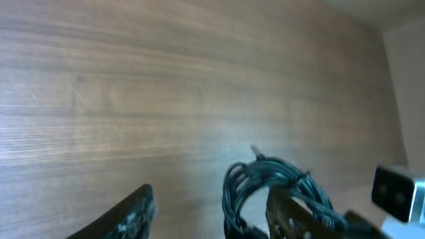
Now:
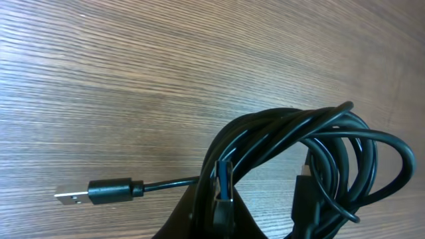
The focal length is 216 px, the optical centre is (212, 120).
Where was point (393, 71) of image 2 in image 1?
[312, 106]
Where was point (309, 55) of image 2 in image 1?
[253, 110]
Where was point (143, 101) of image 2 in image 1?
[158, 161]
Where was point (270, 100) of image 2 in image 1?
[235, 144]
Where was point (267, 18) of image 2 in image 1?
[221, 95]
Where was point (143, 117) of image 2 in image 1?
[159, 172]
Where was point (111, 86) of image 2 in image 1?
[138, 156]
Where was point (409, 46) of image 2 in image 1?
[316, 89]
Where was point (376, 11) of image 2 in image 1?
[287, 74]
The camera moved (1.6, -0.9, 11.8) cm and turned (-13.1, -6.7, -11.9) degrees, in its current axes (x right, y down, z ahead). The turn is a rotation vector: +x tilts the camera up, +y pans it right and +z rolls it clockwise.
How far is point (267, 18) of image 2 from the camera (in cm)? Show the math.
Match in image 1: (221, 95)
Lens distortion: small
With the camera's turn undone = (221, 95) rotated by (13.1, 6.7, 11.9) degrees = (258, 48)
Disparity in y = 48 - 18 = 30 px
Pixels from centre = 48 - 120 = -72 px
Depth = (focal length * move down - pixels from centre * move ahead) / disparity = (216 * (-0.9) - (-72) * 11.8) / 30 = (-194.4 - (-849.6)) / 30 = 655.2 / 30 = 21.8 cm
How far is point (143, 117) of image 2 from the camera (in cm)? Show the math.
Match in image 1: (159, 172)
Lens distortion: small
With the camera's turn undone = (159, 172) rotated by (13.1, 6.7, 11.9) degrees = (182, 112)
Disparity in x = 182 - 143 = 39 px
Pixels from centre = 182 - 212 = -30 px
Depth = (focal length * move right - pixels from centre * move ahead) / disparity = (216 * 1.6 - (-30) * 11.8) / 39 = (345.6 - (-354)) / 39 = 699.6 / 39 = 17.9 cm
